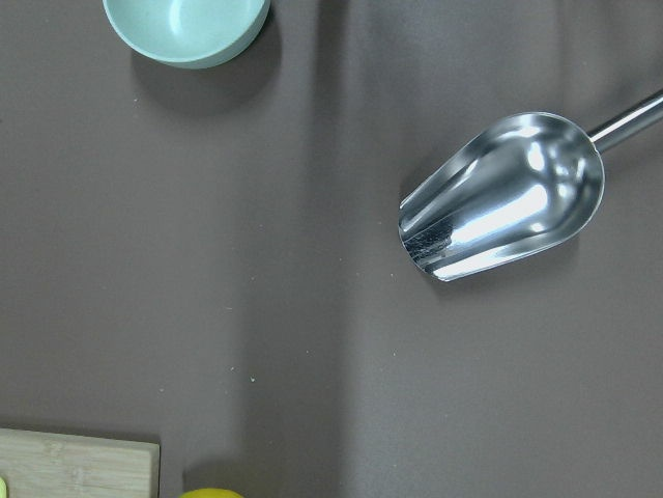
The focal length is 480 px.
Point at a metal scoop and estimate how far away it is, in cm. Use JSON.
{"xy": [521, 189], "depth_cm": 35.0}
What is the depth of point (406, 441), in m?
0.38
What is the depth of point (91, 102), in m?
0.43
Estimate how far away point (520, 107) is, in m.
0.38
